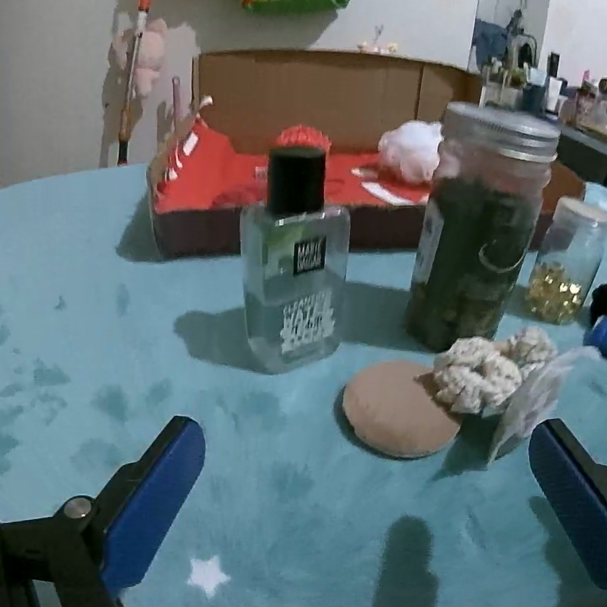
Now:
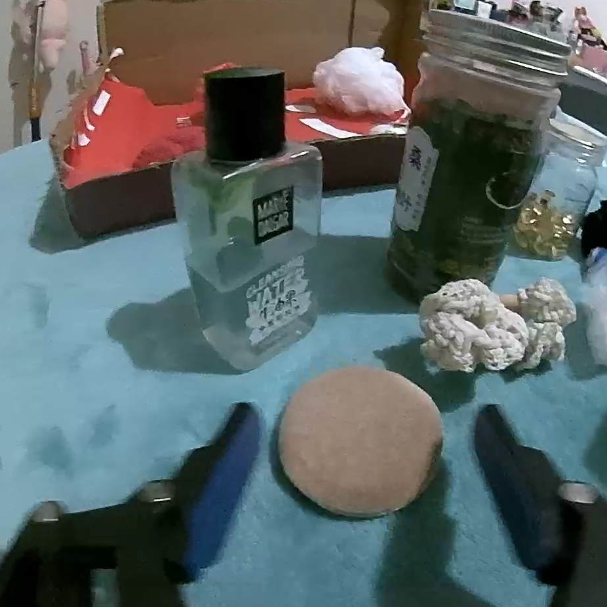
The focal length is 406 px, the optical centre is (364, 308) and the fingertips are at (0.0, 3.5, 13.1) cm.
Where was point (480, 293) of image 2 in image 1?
[483, 348]
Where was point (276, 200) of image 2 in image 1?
[313, 245]
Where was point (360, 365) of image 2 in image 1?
[371, 385]
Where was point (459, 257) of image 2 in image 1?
[458, 308]
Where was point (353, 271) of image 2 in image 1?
[379, 314]
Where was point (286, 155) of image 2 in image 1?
[324, 213]
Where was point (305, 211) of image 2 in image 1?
[335, 257]
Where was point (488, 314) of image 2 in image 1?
[489, 364]
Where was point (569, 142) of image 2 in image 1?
[580, 219]
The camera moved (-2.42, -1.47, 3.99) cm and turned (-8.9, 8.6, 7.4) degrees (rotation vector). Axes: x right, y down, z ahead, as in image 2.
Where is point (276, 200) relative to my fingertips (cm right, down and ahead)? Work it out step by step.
In image 1: (313, 245)
Lens distortion: small
Without the rotation = (313, 245) rotated by (8.9, -8.6, -7.4) degrees = (234, 187)
Shift in x = 234 - 276 = -42 px
Pixels from centre = 234 - 364 = -130 px
Depth = (focal length * move right - pixels from centre * move ahead) / shift = (406 * (-2.42) - (-130) * 3.99) / (-42) = (-982.52 - (-518.7)) / (-42) = -463.82 / (-42) = 11.0 cm
Right of the camera = (x - centre x) * depth / focal length = (276 - 364) * 11.0 / 406 = -2.4 cm
Down from the camera = (y - centre y) * depth / focal length = (200 - 308) * 11.0 / 406 = -2.9 cm
From the fingertips = (right, down, depth) - fingertips = (-2.4, -2.9, 11.0) - (0.0, 3.5, 13.1) = (-2.4, -6.4, -2.1) cm
Between the fingers? no
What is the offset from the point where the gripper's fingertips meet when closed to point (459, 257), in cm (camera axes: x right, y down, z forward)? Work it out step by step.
In image 1: (458, 308)
Lens distortion: small
Without the rotation = (458, 308) rotated by (8.9, -8.6, -7.4) degrees = (392, 237)
Shift in x = 392 - 459 = -67 px
Pixels from centre = 392 - 364 = 28 px
Depth = (focal length * move right - pixels from centre * move ahead) / shift = (406 * (-2.42) - 28 * 3.99) / (-67) = (-982.52 - 111.72) / (-67) = -1094.24 / (-67) = 16.3 cm
Right of the camera = (x - centre x) * depth / focal length = (459 - 364) * 16.3 / 406 = 3.8 cm
Down from the camera = (y - centre y) * depth / focal length = (257 - 308) * 16.3 / 406 = -2.0 cm
From the fingertips = (right, down, depth) - fingertips = (3.8, -2.0, 16.3) - (0.0, 3.5, 13.1) = (3.8, -5.5, 3.2) cm
Between the fingers? no
